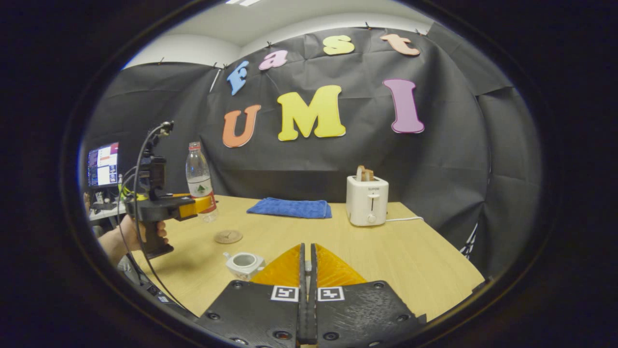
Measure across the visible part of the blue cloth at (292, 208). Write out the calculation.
True size ≈ 34.3 cm
Edges: (253, 206), (331, 210)
Apparent size = sqrt((331 - 253)^2 + (210 - 206)^2) = 78 px
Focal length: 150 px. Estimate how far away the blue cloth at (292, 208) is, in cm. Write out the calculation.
Depth = focal length * true size / apparent size = 150 * 34.3 / 78 = 66.0 cm
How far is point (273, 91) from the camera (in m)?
0.79
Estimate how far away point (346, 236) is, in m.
0.42
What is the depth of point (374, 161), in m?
0.63
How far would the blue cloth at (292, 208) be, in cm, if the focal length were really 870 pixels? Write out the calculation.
Depth = focal length * true size / apparent size = 870 * 34.3 / 78 = 382.6 cm
